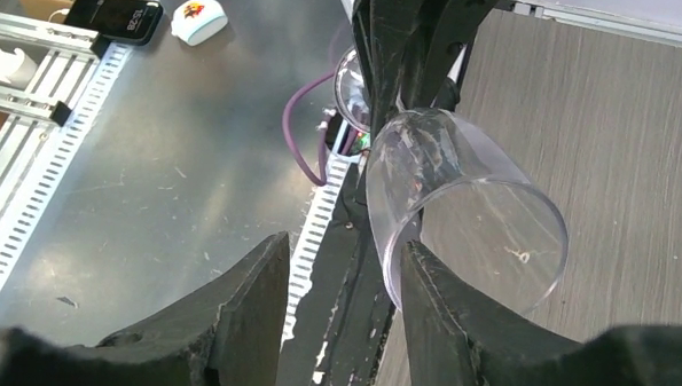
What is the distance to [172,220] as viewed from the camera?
62.8 centimetres

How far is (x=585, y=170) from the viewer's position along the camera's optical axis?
0.599 m

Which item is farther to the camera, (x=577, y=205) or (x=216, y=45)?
(x=216, y=45)

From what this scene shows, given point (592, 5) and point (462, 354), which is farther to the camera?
point (592, 5)

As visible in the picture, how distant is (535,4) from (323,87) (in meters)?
0.336

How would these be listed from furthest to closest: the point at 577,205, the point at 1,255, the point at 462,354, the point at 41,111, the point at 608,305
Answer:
the point at 41,111 → the point at 1,255 → the point at 577,205 → the point at 608,305 → the point at 462,354

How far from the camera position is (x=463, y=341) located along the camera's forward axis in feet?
0.233

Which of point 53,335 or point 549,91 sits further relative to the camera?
point 549,91

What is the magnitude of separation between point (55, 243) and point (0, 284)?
0.080 meters

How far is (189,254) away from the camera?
2.000ft

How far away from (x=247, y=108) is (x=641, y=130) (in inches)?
20.07

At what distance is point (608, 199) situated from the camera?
0.584 m

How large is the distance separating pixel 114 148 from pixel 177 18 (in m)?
0.205

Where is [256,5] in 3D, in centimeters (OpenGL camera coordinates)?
(-12.6, 28.0, -73.7)

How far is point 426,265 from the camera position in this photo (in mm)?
113

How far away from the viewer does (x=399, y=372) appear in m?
0.541

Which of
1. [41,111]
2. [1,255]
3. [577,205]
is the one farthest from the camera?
[41,111]

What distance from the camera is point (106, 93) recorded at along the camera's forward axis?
70.8 cm

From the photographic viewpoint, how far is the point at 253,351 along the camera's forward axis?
96 millimetres

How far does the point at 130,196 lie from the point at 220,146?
13.3 centimetres

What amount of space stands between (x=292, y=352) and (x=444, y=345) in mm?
507

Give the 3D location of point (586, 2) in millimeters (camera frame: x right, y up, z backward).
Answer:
(359, 278, -711)

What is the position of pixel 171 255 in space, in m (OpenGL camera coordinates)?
(-0.208, -0.077, -0.611)
